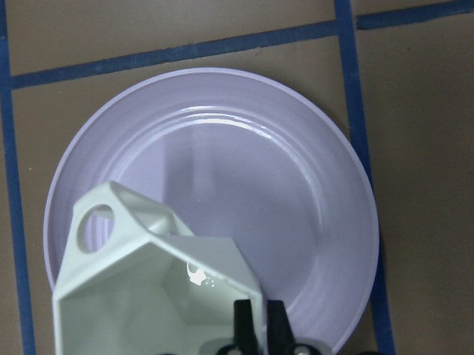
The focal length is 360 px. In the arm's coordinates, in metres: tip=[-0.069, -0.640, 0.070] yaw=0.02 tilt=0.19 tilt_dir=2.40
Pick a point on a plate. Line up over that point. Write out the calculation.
Plate: pixel (222, 144)
Where the gripper would land: (269, 283)
Offset right in the image ≈ -0.028 m
Offset up in the image ≈ 0.088 m
Image right, in the arm's axes = (cos(yaw), sin(yaw)) = (cos(0.02), sin(0.02)) = (1.000, 0.020)
Image up, in the arm's axes = (-sin(yaw), cos(yaw)) = (-0.020, 1.000)
Move = offset right * image right + offset up * image up = -0.028 * (1.000, 0.020) + 0.088 * (-0.020, 1.000) = (-0.030, 0.087) m
New position = tip + move = (-0.069, -0.640) + (-0.030, 0.087) = (-0.099, -0.553) m
Length of the move = sqrt((-0.030)^2 + 0.087^2) = 0.092 m
Lined up already (within 0.02 m)? 0.092 >= 0.02, so no
